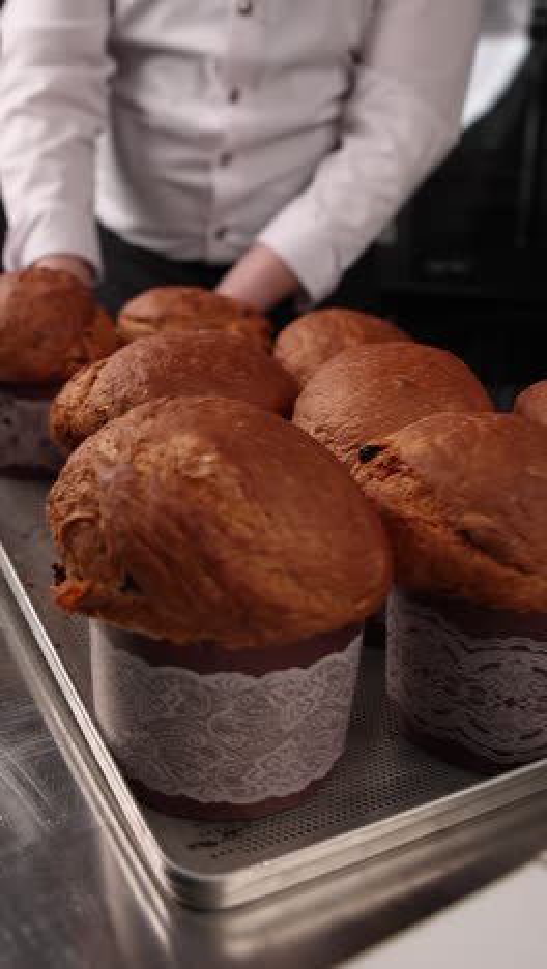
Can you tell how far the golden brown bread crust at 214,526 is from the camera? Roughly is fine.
Around 73 cm.
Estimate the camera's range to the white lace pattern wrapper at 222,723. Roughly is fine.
76 cm or so.
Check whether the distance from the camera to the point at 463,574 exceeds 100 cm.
No
